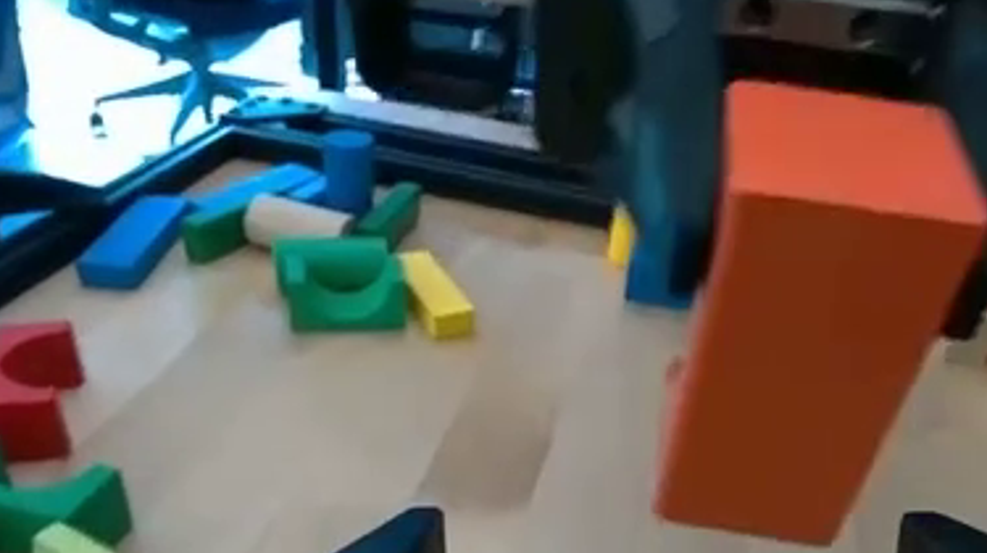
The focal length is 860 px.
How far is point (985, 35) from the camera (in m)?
0.122
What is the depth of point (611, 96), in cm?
15.8
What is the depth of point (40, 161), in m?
2.544
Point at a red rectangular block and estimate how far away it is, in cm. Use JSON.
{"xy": [856, 217], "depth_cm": 9.1}
